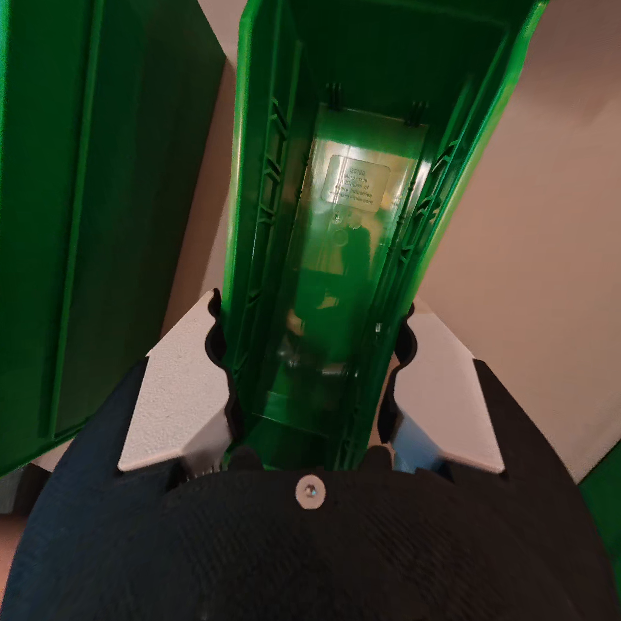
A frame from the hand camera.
For this image, determine the depth of the spot at pixel x=120, y=430. Measure in centimetres. Answer: The camera depth at the spot at pixel x=120, y=430 is 6.4 cm.
What's the camera's distance to the spot at pixel x=351, y=348, in centimetres? Answer: The spot at pixel x=351, y=348 has a depth from the camera of 19.9 cm.
From the spot at pixel x=462, y=245, how far is the spot at pixel x=290, y=376, in centimetres? Answer: The Euclidean distance from the spot at pixel x=462, y=245 to the spot at pixel x=290, y=376 measures 16.6 cm.
Please tell me the depth of the spot at pixel x=166, y=41 as seen from the camera. Measure in centimetres. Answer: The spot at pixel x=166, y=41 appears at a camera distance of 13.5 cm.
How far from the spot at pixel x=10, y=396 is the spot at pixel x=351, y=348, in centimetres? Answer: The direct distance between the spot at pixel x=351, y=348 and the spot at pixel x=10, y=396 works out to 19.4 cm.
Find the distance between the spot at pixel x=462, y=245 and the camera. Measure in centimetres. Answer: Looking through the camera, the spot at pixel x=462, y=245 is about 19.3 cm away.
Need depth of the spot at pixel x=13, y=373 from the camera. Measure in centimetres. Answer: Looking through the camera, the spot at pixel x=13, y=373 is about 12.6 cm away.
how much farther is the spot at pixel x=290, y=376 compared to the spot at pixel x=10, y=396
Measure in centimetres. Answer: The front-to-back separation from the spot at pixel x=10, y=396 back to the spot at pixel x=290, y=376 is 8.3 cm.
